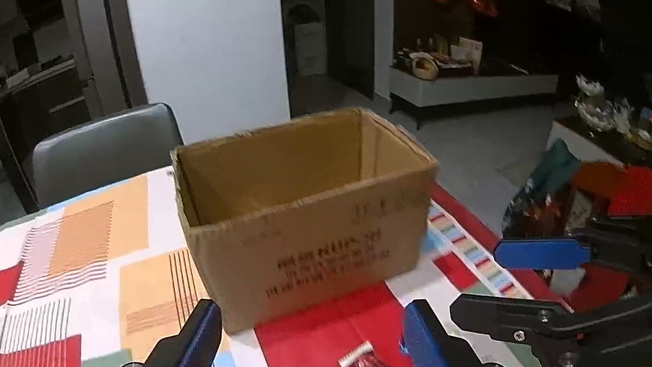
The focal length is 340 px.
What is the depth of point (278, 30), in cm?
125.4
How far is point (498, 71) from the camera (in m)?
2.383
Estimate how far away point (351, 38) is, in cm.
290.1
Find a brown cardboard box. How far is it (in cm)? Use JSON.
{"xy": [311, 209], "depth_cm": 27.0}
